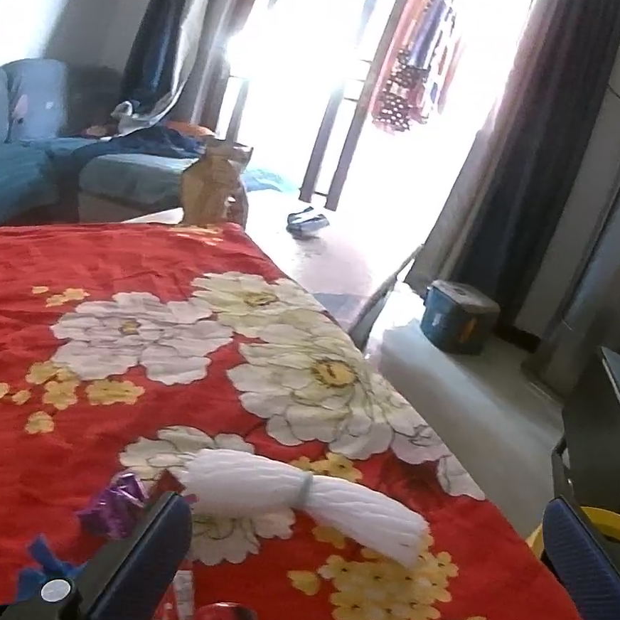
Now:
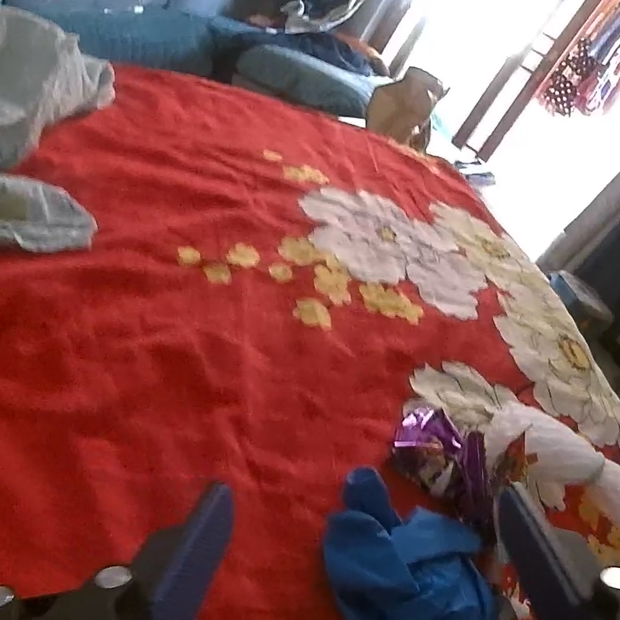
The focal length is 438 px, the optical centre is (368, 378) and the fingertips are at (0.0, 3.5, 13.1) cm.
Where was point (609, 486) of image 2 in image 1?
[318, 504]
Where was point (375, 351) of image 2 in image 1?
[89, 439]
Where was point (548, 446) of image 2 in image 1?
[217, 483]
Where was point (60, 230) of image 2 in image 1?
out of view
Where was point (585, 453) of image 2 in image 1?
[275, 479]
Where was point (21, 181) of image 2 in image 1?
out of view
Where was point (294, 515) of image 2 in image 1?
[11, 577]
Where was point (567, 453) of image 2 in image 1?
[244, 483]
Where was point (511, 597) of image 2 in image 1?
out of view
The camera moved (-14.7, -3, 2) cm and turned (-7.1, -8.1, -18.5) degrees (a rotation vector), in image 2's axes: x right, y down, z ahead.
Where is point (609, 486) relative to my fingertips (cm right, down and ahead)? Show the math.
In image 1: (318, 504)
Lens distortion: too large to triangulate
Depth: about 21.6 cm
Right of the camera: about 13.7 cm
Down from the camera: about 6.2 cm
Offset = (right, down, depth) - fingertips = (13.7, 6.2, 21.6) - (0.0, 3.5, 13.1) = (13.7, 2.7, 8.5) cm
Would the fingertips close on that exact spot? no
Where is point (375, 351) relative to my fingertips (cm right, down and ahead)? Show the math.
In image 1: (89, 439)
Lens distortion: too large to triangulate
Depth: about 24.0 cm
Right of the camera = (x - centre x) * depth / focal length = (375 - 368) * 24.0 / 438 = 0.4 cm
Down from the camera = (y - centre y) * depth / focal length = (351 - 378) * 24.0 / 438 = -1.5 cm
Offset = (right, down, depth) - fingertips = (0.4, -1.5, 24.0) - (0.0, 3.5, 13.1) = (0.4, -5.0, 10.9) cm
Would the fingertips close on that exact spot? no
